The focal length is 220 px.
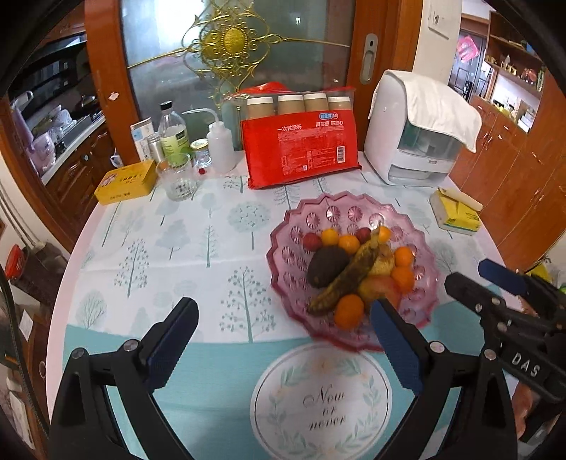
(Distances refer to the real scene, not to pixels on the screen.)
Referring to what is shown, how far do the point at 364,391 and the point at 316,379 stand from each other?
77 mm

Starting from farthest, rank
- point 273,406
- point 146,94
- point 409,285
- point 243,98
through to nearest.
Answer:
point 146,94
point 243,98
point 409,285
point 273,406

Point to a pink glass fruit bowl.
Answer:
(417, 311)

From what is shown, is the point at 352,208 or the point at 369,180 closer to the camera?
the point at 352,208

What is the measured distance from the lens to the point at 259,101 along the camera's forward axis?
1.226ft

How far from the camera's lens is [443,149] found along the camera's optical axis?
416 millimetres

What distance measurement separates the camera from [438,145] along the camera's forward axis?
409mm

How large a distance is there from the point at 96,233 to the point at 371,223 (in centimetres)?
63.8

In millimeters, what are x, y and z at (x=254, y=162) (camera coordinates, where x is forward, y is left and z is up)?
(435, 57, 162)

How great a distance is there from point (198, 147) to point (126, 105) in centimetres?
28.7

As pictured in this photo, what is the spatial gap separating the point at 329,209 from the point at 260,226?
0.447ft

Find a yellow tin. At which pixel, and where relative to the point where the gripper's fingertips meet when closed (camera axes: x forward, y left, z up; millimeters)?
(126, 182), offset (312, 401, 183)

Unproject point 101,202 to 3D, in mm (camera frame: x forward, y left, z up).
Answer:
(455, 511, 106)

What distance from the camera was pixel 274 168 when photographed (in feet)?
1.459

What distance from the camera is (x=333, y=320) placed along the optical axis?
26.9 cm

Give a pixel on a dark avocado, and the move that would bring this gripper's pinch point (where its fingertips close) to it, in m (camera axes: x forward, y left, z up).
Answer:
[327,265], offset (0.178, -0.066, -0.003)

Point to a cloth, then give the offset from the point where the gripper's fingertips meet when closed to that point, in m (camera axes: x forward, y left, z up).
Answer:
(442, 105), offset (0.186, -0.363, 0.338)

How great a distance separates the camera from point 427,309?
0.252 m

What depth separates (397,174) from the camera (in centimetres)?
48.7

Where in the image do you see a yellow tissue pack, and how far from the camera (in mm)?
(456, 212), 399 mm

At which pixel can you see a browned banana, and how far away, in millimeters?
(350, 274), 292 millimeters

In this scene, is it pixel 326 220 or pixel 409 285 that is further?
pixel 326 220

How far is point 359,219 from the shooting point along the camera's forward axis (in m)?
0.390
